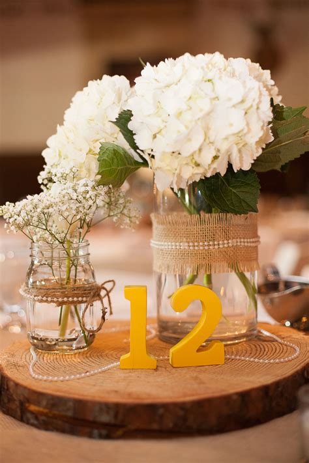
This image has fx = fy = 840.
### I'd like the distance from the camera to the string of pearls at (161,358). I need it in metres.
approximately 0.972 metres

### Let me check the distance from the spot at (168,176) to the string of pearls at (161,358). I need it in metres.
approximately 0.213 metres

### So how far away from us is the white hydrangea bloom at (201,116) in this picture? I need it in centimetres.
approximately 88.9 centimetres

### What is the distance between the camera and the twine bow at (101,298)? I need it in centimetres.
approximately 97.5 centimetres

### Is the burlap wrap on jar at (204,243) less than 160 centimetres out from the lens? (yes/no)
yes

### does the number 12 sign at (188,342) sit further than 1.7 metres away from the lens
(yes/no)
no

